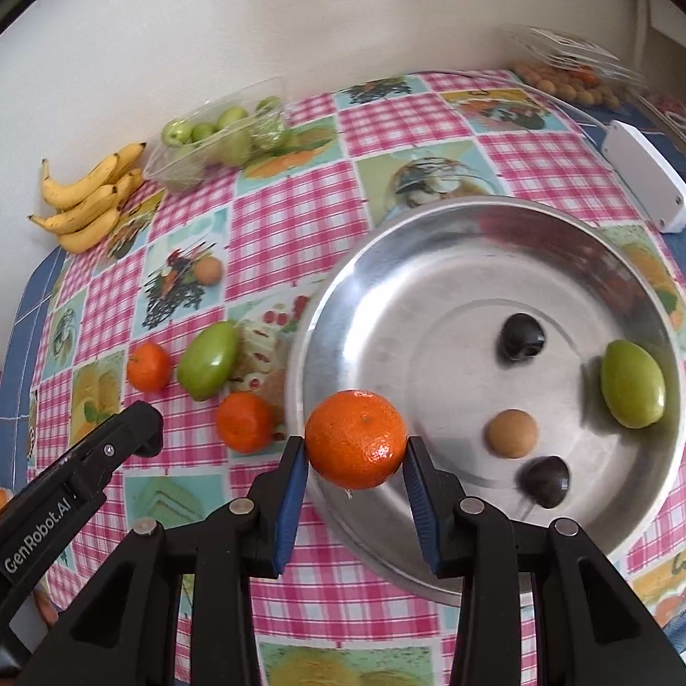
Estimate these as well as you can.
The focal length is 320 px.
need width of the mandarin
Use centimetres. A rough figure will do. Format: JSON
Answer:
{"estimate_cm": 4}
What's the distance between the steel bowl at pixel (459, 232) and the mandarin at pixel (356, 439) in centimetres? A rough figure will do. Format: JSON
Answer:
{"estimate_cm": 16}
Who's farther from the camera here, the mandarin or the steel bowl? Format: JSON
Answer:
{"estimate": "steel bowl"}
